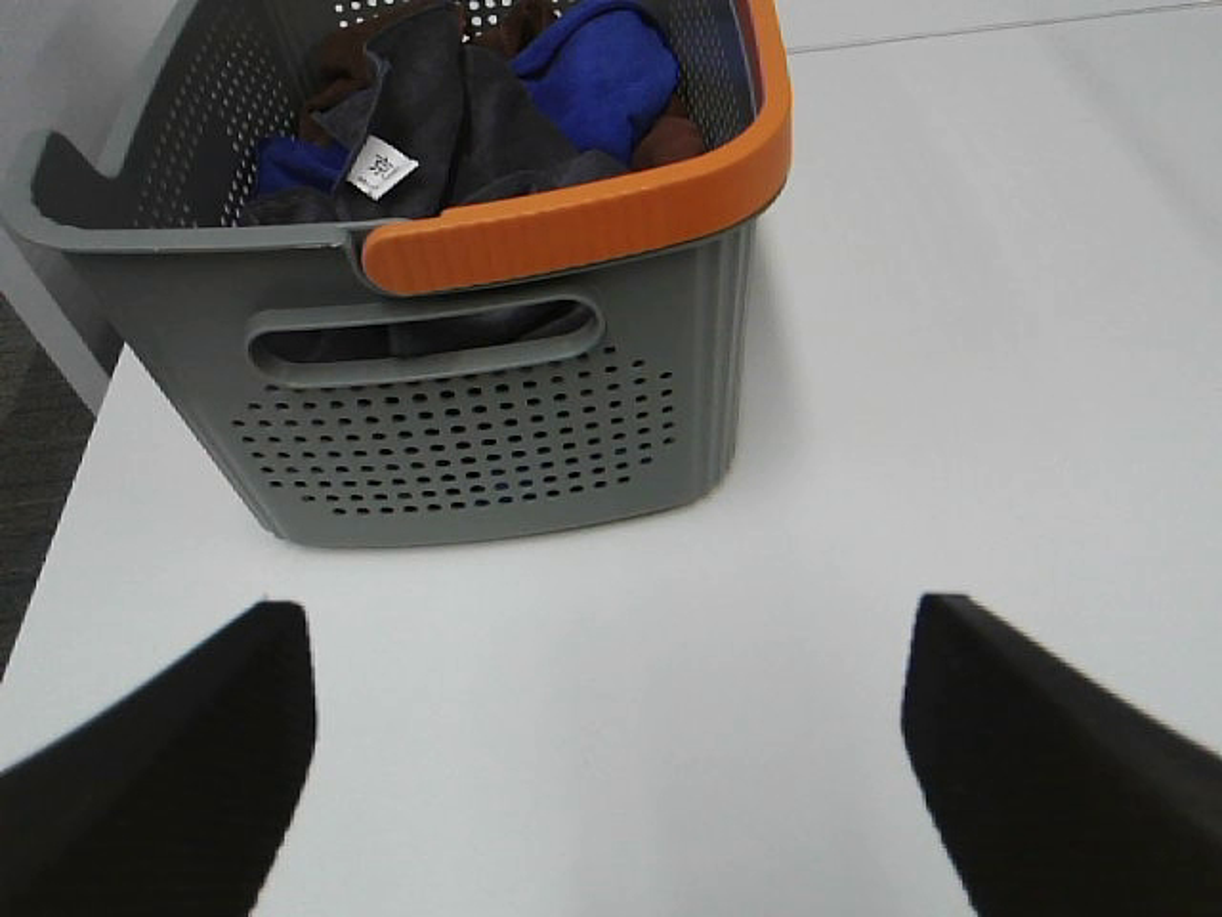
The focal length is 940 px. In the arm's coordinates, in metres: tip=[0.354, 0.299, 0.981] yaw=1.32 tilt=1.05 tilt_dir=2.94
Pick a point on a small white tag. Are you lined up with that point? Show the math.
Small white tag: at (379, 167)
Where the gripper would land if lowered vertically: below the image
Gap right in the image ≈ -0.115 m
Gap up in the image ≈ 0.315 m
Image right, in the arm's axes = (cos(yaw), sin(yaw)) = (cos(1.32), sin(1.32)) = (0.248, 0.969)
Image up, in the arm's axes = (-sin(yaw), cos(yaw)) = (-0.969, 0.248)
Move = gap right × image right + gap up × image up = -0.115 × (0.248, 0.969) + 0.315 × (-0.969, 0.248) = (-0.334, -0.033) m
Target = tip + move = (0.354, 0.299) + (-0.334, -0.033) = (0.020, 0.266) m
Length of the move = √((-0.334)² + (-0.033)²) = 0.336 m
Lined up (within 0.02 m)? 0.336 ≥ 0.02, so no
